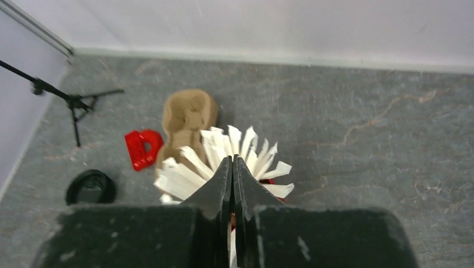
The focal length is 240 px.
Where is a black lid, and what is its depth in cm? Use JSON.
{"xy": [91, 189], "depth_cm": 52.9}
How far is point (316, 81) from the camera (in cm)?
51.7
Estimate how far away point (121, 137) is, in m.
0.607
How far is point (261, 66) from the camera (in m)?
0.569
